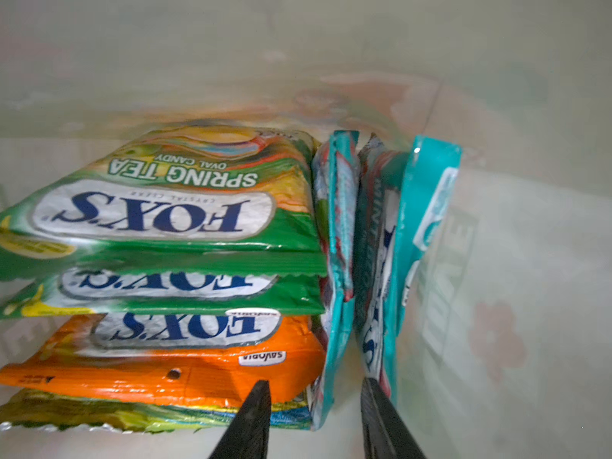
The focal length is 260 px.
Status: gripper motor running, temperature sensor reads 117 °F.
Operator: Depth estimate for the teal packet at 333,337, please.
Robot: 4.1 inches.
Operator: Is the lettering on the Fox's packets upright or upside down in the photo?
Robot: The lettering is upside down.
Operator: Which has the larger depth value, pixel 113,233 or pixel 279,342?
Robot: Pixel 279,342.
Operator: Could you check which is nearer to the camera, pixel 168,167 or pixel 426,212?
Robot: Pixel 426,212.
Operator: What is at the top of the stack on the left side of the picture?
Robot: It is a packet of Fox's Spring Tea oval candy.
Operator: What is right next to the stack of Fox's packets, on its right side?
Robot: Teal packets standing on edge are next to the stack.
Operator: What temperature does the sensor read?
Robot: The sensor reads 117 °F.
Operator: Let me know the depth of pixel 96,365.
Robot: 4.4 inches.
